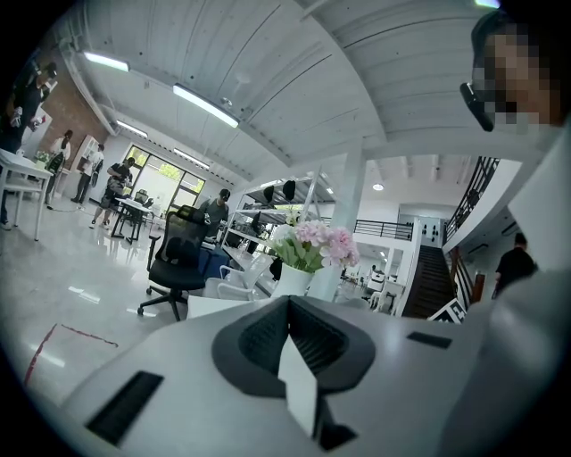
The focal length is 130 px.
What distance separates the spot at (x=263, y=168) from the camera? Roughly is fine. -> approx. 351cm
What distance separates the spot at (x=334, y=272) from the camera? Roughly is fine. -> approx. 135cm
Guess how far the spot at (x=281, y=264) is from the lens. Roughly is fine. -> approx. 122cm
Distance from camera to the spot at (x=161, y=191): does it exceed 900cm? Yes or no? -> no
